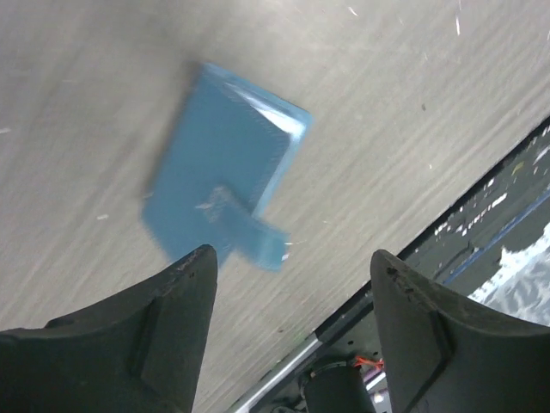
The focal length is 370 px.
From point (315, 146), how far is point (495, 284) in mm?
260

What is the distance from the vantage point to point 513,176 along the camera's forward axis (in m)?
0.300

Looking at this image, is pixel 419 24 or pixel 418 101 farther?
pixel 418 101

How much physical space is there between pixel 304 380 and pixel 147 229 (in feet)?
0.764

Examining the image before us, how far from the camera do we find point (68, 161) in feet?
0.754

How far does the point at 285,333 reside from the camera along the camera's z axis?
34.9cm

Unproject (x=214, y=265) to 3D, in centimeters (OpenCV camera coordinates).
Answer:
(-2.3, 2.3, 14.4)

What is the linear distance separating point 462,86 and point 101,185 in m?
0.249

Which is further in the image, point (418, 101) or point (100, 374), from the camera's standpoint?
point (418, 101)

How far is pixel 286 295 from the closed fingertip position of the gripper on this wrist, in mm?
183

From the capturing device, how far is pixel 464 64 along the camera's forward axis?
240 millimetres

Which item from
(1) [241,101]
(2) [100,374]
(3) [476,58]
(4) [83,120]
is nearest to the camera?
(2) [100,374]

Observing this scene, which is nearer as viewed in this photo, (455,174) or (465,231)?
(455,174)

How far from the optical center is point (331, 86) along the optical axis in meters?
0.233

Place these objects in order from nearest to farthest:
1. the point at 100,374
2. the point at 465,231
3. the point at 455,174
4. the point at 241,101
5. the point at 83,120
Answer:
the point at 100,374
the point at 241,101
the point at 83,120
the point at 455,174
the point at 465,231

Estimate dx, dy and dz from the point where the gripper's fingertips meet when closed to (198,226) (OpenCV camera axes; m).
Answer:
(-0.051, -0.007, 0.070)

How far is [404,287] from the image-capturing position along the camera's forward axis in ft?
0.318

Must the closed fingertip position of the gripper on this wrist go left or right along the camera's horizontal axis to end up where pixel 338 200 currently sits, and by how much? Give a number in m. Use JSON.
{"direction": "right", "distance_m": 0.041}

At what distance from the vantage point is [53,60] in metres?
0.201

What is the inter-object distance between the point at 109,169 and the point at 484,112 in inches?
10.29

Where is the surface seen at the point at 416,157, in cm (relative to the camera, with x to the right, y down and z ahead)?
(10.6, -3.6, 27.3)

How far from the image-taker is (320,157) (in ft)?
0.846

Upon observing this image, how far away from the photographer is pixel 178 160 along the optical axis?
229mm

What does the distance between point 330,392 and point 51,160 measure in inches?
11.77

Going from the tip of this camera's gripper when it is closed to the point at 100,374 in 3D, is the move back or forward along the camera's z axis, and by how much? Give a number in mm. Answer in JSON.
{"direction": "back", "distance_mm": 86}

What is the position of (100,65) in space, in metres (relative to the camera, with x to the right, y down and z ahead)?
(-0.093, -0.076, 0.206)

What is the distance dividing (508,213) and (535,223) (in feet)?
0.122
